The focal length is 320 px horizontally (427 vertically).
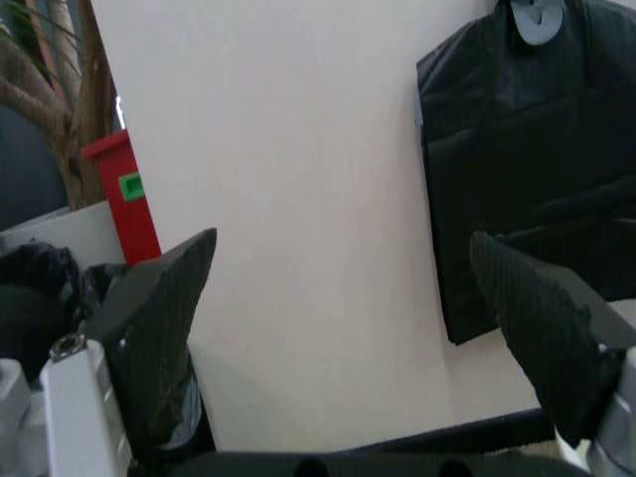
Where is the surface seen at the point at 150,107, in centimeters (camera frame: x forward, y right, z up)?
(49.2, -25.4, 15.3)

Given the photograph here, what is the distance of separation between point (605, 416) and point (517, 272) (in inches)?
1.30

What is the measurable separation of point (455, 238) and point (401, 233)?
0.278ft

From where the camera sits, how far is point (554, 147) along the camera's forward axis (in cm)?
44.5

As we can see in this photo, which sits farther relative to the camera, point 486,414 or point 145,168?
point 486,414

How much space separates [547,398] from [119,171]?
0.756 meters

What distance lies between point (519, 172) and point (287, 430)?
1.670 ft

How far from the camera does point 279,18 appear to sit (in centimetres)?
46.5

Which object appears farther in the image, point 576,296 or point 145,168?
point 145,168

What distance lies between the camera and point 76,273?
0.703 m

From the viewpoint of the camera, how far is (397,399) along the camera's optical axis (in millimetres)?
592

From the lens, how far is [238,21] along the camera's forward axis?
0.466 m

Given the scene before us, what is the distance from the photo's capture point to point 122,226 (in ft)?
2.233

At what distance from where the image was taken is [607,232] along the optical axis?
1.524ft

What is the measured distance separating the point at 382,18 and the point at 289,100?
6.29 inches

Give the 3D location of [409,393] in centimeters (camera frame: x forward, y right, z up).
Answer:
(58.8, 17.2, -21.0)

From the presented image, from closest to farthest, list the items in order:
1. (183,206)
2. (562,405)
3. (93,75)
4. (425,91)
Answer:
(562,405) < (425,91) < (183,206) < (93,75)

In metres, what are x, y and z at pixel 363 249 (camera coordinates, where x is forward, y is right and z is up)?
(0.534, 0.078, -0.012)

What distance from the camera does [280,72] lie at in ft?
1.575

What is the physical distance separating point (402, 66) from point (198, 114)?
31.4 cm

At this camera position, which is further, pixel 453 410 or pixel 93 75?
pixel 93 75

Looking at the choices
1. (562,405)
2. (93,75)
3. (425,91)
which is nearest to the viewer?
(562,405)

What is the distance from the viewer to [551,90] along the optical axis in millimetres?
433
